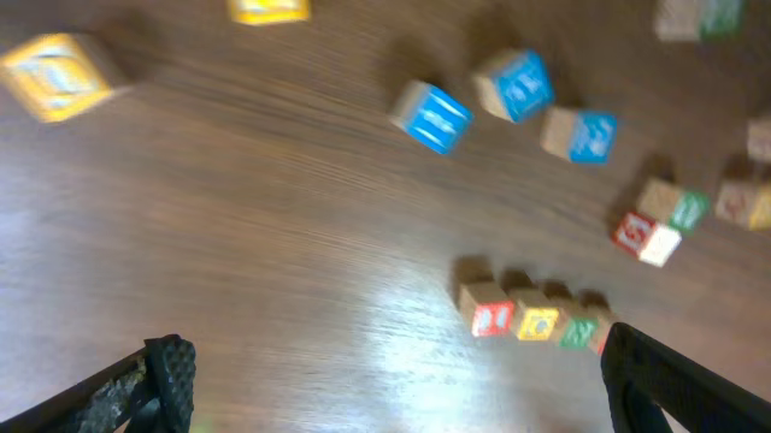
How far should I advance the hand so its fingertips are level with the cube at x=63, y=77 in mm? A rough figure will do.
118
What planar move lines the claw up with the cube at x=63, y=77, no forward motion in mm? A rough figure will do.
149 left, 51 up
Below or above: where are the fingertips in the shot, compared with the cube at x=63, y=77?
below
